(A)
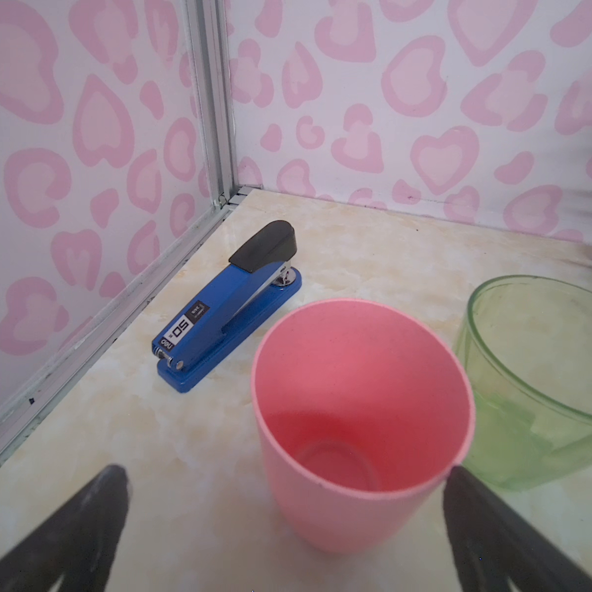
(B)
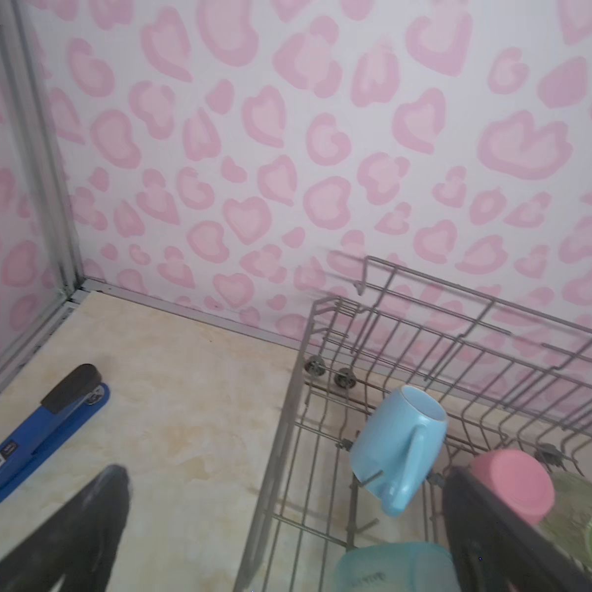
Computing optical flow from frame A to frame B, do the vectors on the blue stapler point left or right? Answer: left
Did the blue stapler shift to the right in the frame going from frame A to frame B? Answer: no
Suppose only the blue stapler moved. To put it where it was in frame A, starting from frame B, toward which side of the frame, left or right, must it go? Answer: right
